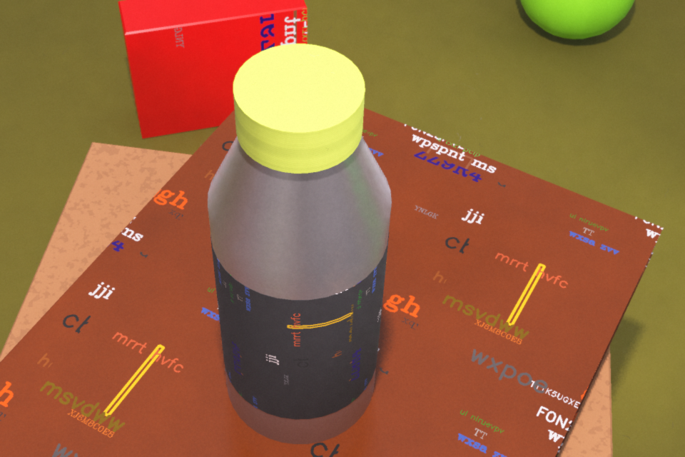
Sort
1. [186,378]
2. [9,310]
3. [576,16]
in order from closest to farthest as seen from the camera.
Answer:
[186,378] → [9,310] → [576,16]

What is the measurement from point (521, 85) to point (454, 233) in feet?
0.780

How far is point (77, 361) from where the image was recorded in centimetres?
33.3

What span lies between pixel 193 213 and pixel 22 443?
0.335ft

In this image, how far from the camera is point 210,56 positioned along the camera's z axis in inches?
20.48

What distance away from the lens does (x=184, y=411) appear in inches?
12.67

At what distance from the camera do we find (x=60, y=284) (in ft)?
1.218

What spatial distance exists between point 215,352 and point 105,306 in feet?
0.137

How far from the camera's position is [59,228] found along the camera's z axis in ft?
1.273

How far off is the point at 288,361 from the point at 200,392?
5.7cm

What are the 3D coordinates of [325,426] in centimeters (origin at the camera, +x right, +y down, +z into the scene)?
(-0.5, 5.9, 31.0)

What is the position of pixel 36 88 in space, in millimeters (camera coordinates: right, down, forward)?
(-169, -77, 574)

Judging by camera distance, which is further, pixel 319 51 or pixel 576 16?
pixel 576 16

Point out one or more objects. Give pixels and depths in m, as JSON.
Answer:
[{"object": "box", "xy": [198, 55], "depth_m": 0.518}]

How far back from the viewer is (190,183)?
38.4cm

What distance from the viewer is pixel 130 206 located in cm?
39.6

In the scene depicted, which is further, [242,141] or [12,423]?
[12,423]

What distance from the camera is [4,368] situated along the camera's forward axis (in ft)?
1.084
